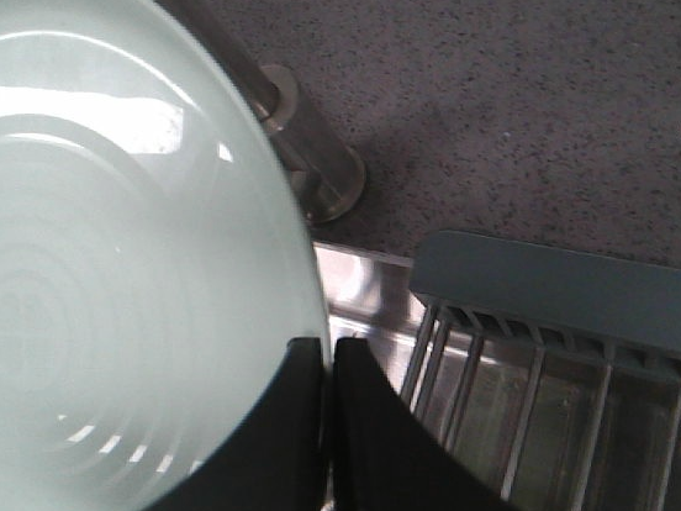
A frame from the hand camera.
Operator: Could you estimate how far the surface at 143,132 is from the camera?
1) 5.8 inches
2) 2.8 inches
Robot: 1)
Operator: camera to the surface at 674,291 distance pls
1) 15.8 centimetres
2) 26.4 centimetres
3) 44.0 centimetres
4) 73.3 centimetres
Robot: 2)
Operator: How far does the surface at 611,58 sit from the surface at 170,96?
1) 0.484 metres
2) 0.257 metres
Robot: 2)
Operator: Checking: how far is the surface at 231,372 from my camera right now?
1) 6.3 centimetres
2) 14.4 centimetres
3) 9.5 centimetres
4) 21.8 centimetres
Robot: 2)
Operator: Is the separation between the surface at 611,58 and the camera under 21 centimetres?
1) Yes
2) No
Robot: 2)
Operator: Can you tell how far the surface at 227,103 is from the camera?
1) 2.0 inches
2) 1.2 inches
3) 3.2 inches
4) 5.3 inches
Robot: 4)
